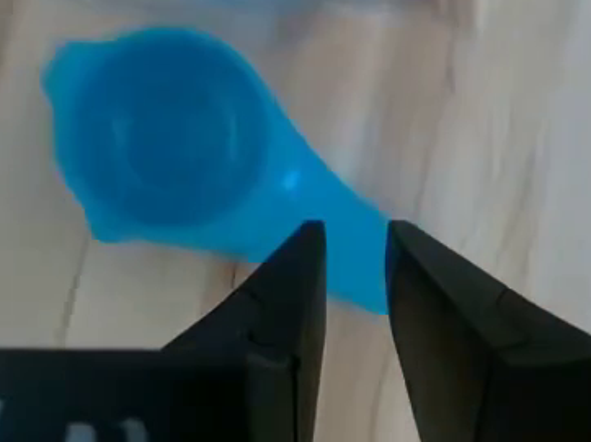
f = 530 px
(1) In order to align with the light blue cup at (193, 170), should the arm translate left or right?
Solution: left
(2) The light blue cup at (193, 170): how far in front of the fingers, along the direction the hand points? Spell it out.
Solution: seven centimetres
